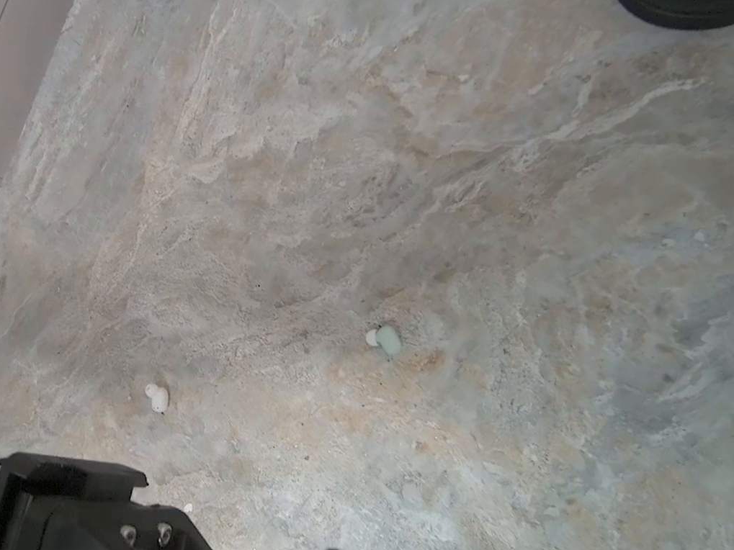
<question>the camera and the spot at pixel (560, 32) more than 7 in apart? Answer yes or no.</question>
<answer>yes</answer>
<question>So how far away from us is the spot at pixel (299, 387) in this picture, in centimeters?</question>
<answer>40.4 cm</answer>
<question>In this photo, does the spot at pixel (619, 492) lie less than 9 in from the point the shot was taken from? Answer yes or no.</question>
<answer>no</answer>
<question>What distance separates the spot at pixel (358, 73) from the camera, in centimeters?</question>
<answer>47.0 cm</answer>
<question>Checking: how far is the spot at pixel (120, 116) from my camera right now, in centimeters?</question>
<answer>51.7 cm</answer>
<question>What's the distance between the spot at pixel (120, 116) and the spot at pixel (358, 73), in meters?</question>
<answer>0.274 m</answer>
